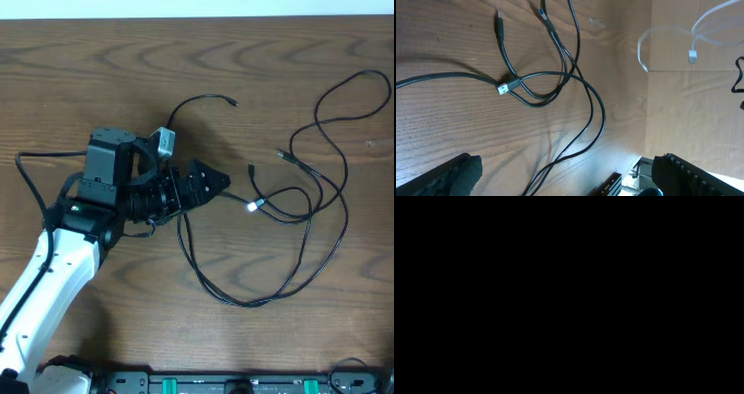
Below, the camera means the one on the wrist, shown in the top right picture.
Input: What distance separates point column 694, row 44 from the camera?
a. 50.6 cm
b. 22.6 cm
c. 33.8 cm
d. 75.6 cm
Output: d.
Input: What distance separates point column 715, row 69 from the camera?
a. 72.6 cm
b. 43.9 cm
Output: a.
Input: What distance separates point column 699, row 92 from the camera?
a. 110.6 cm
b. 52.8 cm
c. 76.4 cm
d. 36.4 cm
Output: c.
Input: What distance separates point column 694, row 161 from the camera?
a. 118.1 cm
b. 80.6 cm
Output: b.
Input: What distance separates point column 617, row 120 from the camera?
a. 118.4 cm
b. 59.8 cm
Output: b.
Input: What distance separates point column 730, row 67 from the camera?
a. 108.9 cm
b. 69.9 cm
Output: b.
